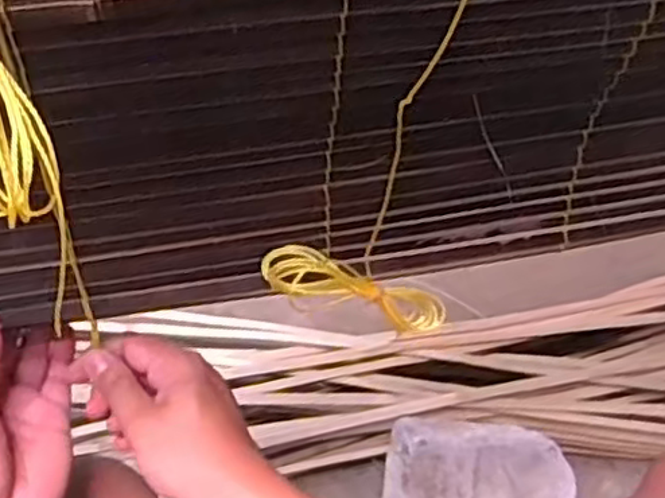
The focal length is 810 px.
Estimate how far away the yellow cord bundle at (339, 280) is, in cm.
40.4
